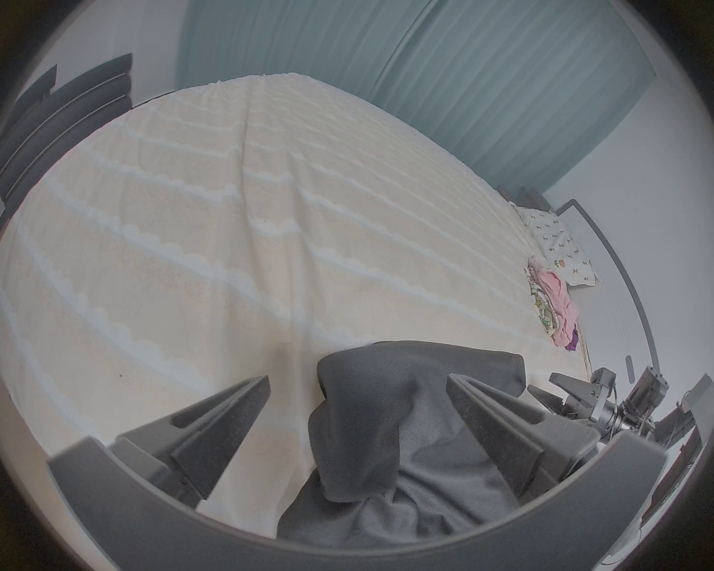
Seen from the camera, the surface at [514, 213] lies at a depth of 40in.
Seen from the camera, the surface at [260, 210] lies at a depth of 7in.
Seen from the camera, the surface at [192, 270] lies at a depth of 5in.
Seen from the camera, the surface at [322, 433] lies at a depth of 4in.
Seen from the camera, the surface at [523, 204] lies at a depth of 52in.
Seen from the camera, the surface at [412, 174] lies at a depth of 16in.
